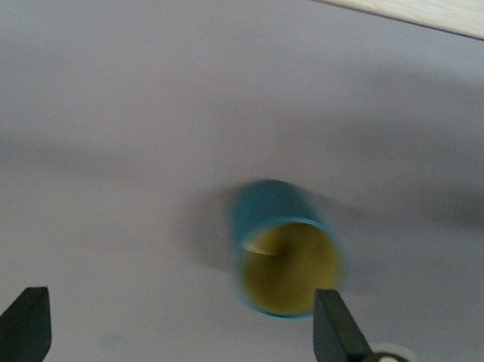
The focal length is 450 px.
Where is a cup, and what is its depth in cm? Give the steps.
Location: (286, 250)
Endpoints: (275, 180), (297, 317)
Size in pixels = sqrt((297 - 275)^2 + (317 - 180)^2) = 139 px
Physical size ≈ 11.8 cm
Distance = focal length * physical size / size in pixels = 450 * 11.8 / 139 = 38.2 cm
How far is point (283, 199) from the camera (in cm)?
36.2
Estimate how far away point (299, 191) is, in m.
0.410
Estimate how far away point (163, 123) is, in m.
0.398
